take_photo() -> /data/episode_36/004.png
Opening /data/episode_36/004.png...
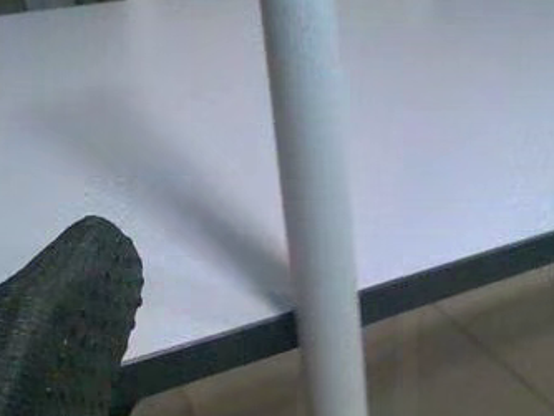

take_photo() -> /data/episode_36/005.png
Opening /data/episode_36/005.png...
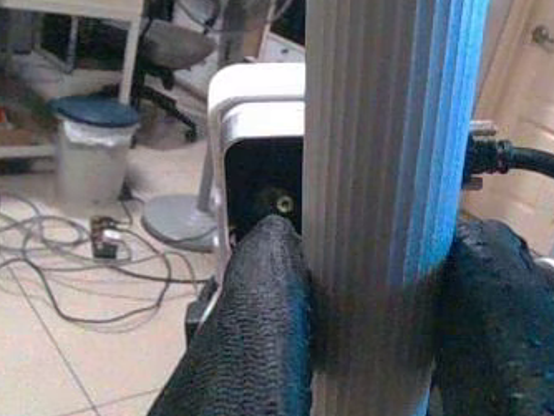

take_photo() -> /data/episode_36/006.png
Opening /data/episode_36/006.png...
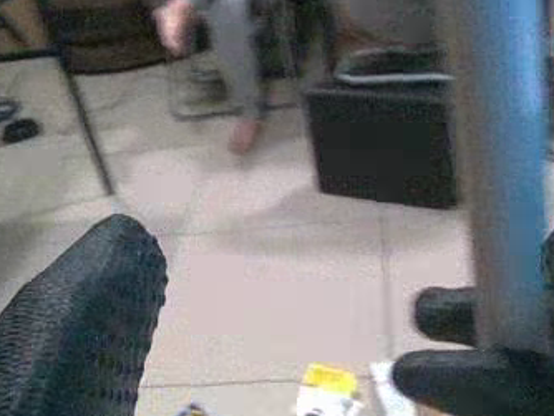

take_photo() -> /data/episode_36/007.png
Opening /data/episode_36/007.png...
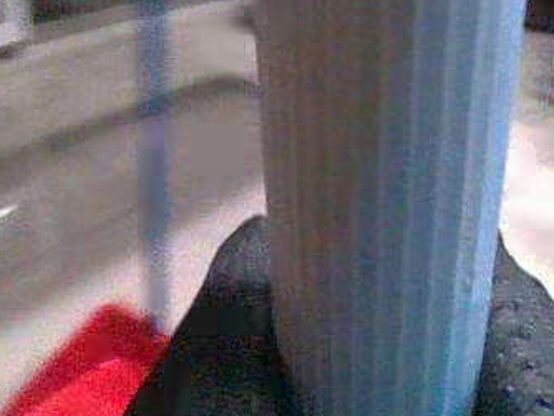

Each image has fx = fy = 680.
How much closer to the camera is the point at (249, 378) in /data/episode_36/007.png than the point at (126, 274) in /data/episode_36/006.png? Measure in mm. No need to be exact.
22 mm
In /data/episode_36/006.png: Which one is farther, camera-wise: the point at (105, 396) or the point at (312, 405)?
the point at (312, 405)
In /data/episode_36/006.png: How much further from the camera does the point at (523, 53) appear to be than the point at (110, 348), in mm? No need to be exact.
65 mm
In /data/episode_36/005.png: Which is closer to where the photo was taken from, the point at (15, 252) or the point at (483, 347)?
the point at (483, 347)
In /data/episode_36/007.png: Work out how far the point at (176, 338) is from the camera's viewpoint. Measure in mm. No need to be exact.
77 mm
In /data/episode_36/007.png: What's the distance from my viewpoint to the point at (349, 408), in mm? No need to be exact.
63 mm
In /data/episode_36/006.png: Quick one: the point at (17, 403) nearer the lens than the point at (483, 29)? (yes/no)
yes
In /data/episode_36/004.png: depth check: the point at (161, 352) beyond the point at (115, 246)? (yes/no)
yes
